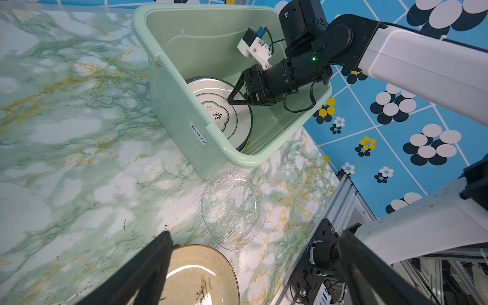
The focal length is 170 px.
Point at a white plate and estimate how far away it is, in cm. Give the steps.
Pixel: (231, 117)
Endpoints: (203, 78), (249, 136)
Span in the image = sqrt((249 - 203)^2 + (136 - 78)^2) = 74 px
Real span: about 16.3 cm
Depth = focal length * real span / span in the image = 170 * 16.3 / 74 = 37.4 cm
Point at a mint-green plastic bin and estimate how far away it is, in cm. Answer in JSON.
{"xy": [188, 36], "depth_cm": 30.3}
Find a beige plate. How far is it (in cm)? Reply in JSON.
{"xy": [200, 278], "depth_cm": 29.7}
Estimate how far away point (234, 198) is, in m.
0.389
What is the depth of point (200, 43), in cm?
33.6
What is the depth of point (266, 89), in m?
0.331
